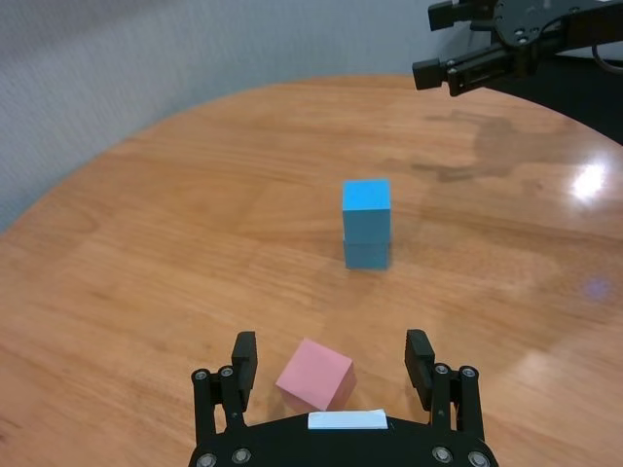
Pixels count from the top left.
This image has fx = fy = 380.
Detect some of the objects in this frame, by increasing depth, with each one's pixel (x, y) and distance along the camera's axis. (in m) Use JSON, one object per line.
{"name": "pink cube", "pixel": [316, 377], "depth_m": 0.196}
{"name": "blue cube", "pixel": [366, 203], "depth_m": 0.237}
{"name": "blue cube", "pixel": [372, 256], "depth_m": 0.266}

